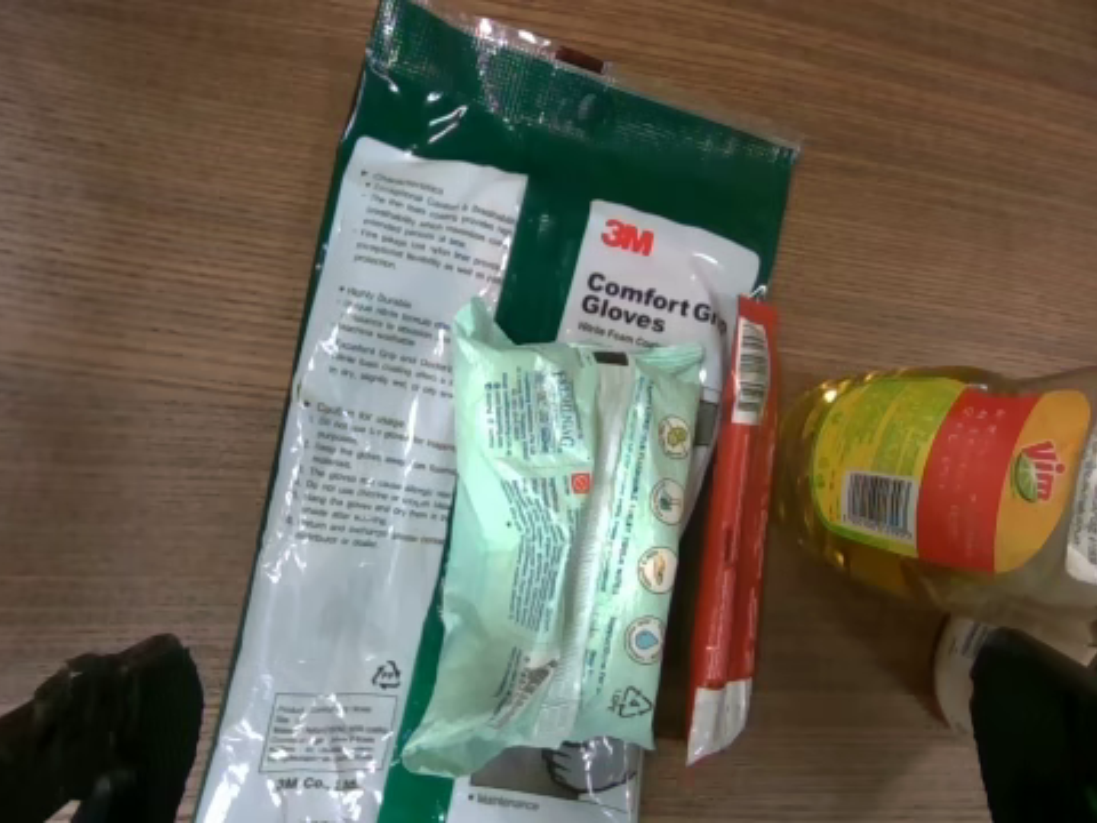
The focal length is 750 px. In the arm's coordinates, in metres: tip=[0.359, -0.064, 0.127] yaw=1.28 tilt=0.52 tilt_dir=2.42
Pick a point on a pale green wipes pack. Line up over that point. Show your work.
Pale green wipes pack: pixel (577, 412)
Going straight down, the gripper lands at: (494, 544)
Gap right in the image ≈ 0.021 m
Gap up in the image ≈ 0.035 m
Image right, in the arm's axes = (cos(yaw), sin(yaw)) = (cos(1.28), sin(1.28)) = (0.287, 0.958)
Image up, in the arm's axes = (-sin(yaw), cos(yaw)) = (-0.958, 0.287)
Move = gap right × image right + gap up × image up = 0.021 × (0.287, 0.958) + 0.035 × (-0.958, 0.287) = (-0.028, 0.030) m
Target = tip + move = (0.359, -0.064) + (-0.028, 0.030) = (0.331, -0.034) m
Length of the move = √((-0.028)² + 0.030²) = 0.041 m
Already lined up (within 0.02 m)? 0.041 ≥ 0.02, so no
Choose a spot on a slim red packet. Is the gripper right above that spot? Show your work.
Slim red packet: pixel (730, 584)
Going straight down, the gripper lands at: (494, 544)
Gap right in the image ≈ 0.076 m
Gap up in the image ≈ -0.017 m
Image right, in the arm's axes = (cos(yaw), sin(yaw)) = (cos(1.28), sin(1.28)) = (0.287, 0.958)
Image up, in the arm's axes = (-sin(yaw), cos(yaw)) = (-0.958, 0.287)
Move = gap right × image right + gap up × image up = 0.076 × (0.287, 0.958) + (-0.017) × (-0.958, 0.287) = (0.038, 0.068) m
Target = tip + move = (0.359, -0.064) + (0.038, 0.068) = (0.397, 0.004) m
Length of the move = √(0.038² + 0.068²) = 0.078 m
Lined up (within 0.02 m)? 0.078 ≥ 0.02, so no
